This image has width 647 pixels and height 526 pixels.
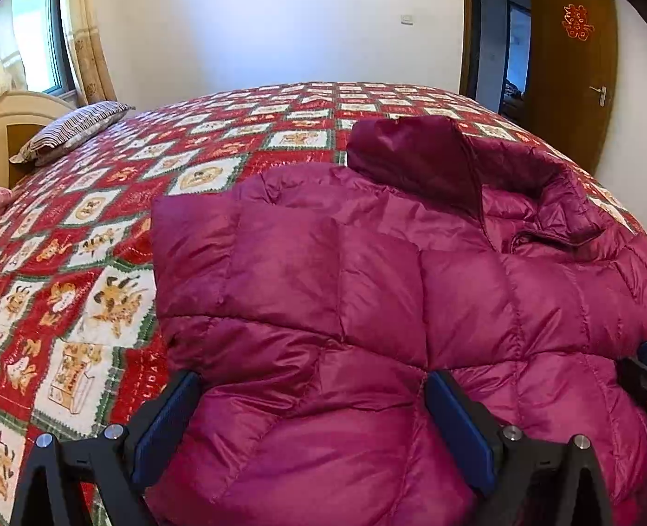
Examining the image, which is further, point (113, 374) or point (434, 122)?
point (434, 122)

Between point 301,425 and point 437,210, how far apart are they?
0.527 ft

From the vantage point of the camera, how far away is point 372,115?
0.499 m

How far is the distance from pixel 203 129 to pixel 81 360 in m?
0.496

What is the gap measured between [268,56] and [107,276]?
2041 mm

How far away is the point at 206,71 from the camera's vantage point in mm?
1599

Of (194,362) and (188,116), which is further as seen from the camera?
(188,116)

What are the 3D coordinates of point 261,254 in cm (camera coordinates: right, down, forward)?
(-2.5, -0.4, 11.4)

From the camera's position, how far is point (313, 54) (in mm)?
1604

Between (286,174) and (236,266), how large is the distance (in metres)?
0.121

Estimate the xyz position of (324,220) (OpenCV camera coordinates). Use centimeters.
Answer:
(0.0, -2.0, 13.5)

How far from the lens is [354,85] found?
927mm

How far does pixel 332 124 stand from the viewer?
42.8cm

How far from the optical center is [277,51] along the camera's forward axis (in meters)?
1.574

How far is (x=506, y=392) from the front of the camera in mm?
90

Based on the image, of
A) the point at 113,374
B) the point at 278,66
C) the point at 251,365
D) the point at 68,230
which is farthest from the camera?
the point at 278,66

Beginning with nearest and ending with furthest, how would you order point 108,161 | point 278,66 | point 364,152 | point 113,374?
point 113,374, point 364,152, point 108,161, point 278,66

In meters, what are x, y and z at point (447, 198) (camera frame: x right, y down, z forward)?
(0.089, -0.047, 0.189)

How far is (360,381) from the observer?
9.3cm

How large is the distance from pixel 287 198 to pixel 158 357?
0.415ft

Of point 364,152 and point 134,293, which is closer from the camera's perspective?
point 134,293

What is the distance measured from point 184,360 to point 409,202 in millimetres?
163

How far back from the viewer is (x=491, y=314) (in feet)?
0.380
